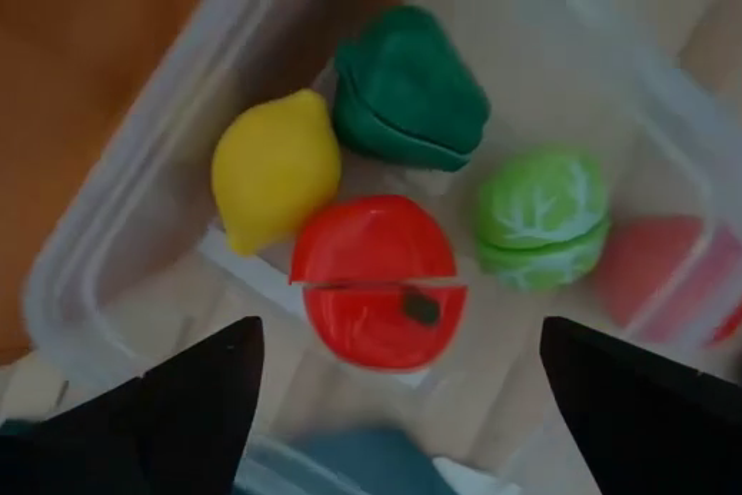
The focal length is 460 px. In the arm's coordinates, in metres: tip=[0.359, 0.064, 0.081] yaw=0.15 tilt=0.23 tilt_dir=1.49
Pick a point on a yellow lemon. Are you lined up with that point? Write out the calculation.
Yellow lemon: pixel (276, 166)
Where the gripper would land: (392, 314)
Gap right in the picture ~ -0.035 m
Gap up in the picture ~ 0.045 m
Picture right, in the arm's axes = (cos(yaw), sin(yaw)) = (cos(0.15), sin(0.15)) = (0.989, 0.149)
Picture up, in the arm's axes = (-sin(yaw), cos(yaw)) = (-0.149, 0.989)
Move = gap right * picture right + gap up * picture up = -0.035 * (0.989, 0.149) + 0.045 * (-0.149, 0.989) = (-0.041, 0.039) m
Goal = tip + move = (0.359, 0.064) + (-0.041, 0.039) = (0.318, 0.103) m
Distance to move = sqrt((-0.041)**2 + 0.039**2) = 0.057 m
Lined up (within 0.02 m)? 0.057 >= 0.02, so no
